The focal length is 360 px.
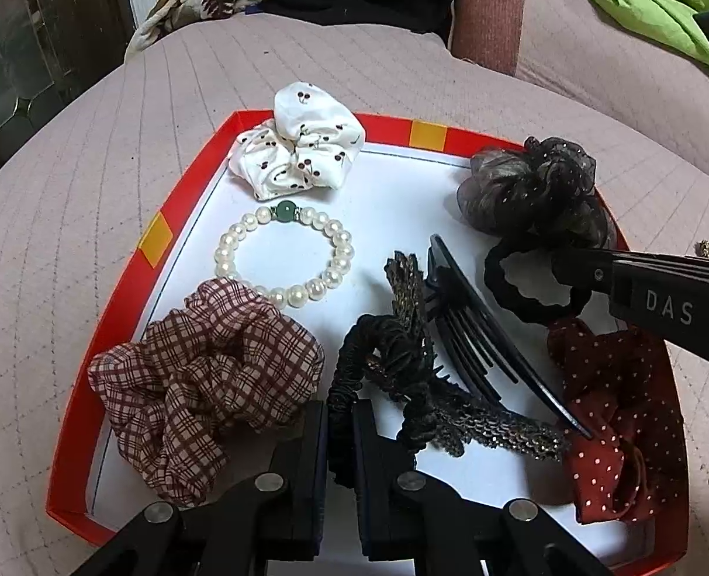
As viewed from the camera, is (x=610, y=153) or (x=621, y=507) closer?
(x=621, y=507)

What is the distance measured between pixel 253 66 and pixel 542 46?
0.417 meters

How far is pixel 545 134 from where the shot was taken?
308 millimetres

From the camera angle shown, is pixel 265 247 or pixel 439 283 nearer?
pixel 439 283

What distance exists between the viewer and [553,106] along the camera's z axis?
1.211 ft

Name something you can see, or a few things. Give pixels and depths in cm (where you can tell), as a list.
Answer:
- pink bed [50, 208]: 21.8 cm
- red tray [68, 454]: 9.4 cm
- black lace tie [390, 372]

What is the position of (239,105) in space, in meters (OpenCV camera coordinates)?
(-0.107, -0.177, 0.301)

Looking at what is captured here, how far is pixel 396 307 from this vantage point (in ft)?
0.437

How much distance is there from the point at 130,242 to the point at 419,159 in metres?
0.200

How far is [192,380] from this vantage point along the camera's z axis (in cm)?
10.9

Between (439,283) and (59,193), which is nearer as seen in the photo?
(439,283)

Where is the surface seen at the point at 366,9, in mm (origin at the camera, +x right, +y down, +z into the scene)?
(24, -458, 458)

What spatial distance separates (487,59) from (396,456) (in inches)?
22.69

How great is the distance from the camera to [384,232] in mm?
196

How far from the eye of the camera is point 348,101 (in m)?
0.305

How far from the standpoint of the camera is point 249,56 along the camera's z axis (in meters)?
0.384

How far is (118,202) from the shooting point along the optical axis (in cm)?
21.6

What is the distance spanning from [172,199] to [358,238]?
10.4 centimetres
